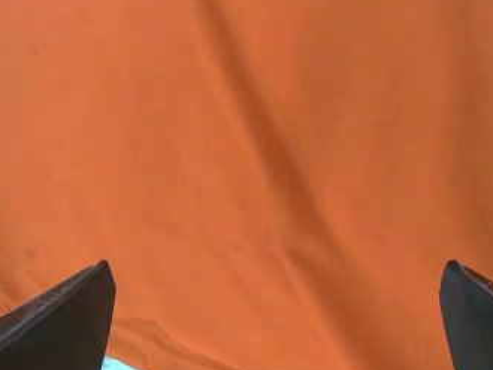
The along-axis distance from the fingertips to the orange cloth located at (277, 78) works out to 14.6 centimeters.
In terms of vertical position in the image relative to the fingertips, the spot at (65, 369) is further down.
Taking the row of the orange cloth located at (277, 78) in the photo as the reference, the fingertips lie below it.
